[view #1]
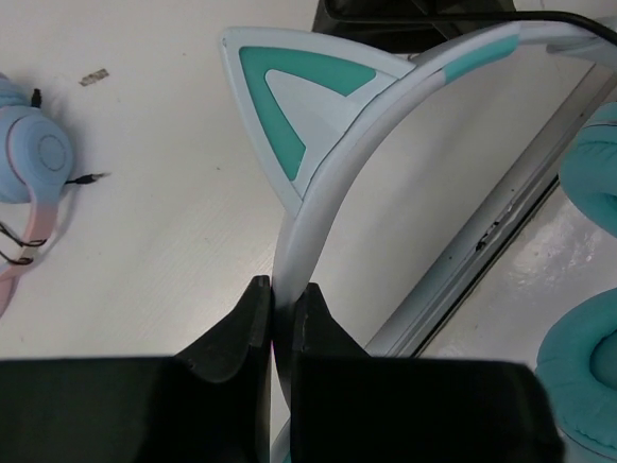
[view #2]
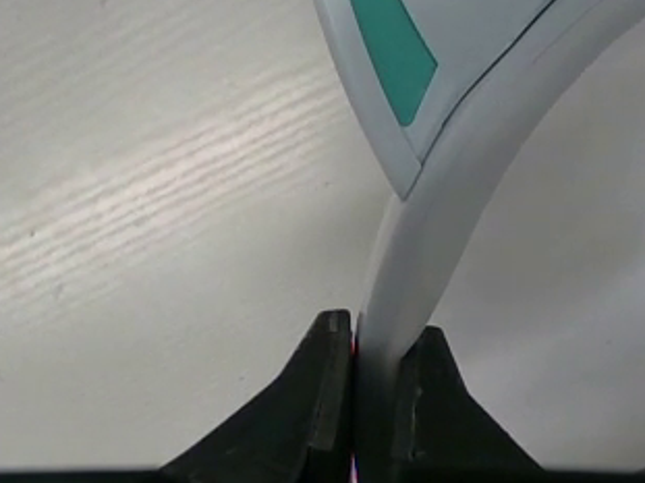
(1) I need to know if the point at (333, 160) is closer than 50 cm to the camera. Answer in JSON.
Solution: {"answer": true}
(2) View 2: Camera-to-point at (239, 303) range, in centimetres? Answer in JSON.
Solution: {"answer_cm": 32.0}
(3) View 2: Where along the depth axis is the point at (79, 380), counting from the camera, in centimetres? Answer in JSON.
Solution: {"answer_cm": 32.6}
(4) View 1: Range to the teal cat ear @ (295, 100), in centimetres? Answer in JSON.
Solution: {"answer_cm": 11.7}
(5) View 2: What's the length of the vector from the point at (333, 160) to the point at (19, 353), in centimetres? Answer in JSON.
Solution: {"answer_cm": 14.1}
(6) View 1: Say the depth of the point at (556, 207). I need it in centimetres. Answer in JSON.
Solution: {"answer_cm": 38.9}
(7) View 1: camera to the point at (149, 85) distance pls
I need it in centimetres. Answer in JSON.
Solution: {"answer_cm": 42.4}
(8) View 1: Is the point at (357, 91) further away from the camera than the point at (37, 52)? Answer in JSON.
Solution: {"answer": false}
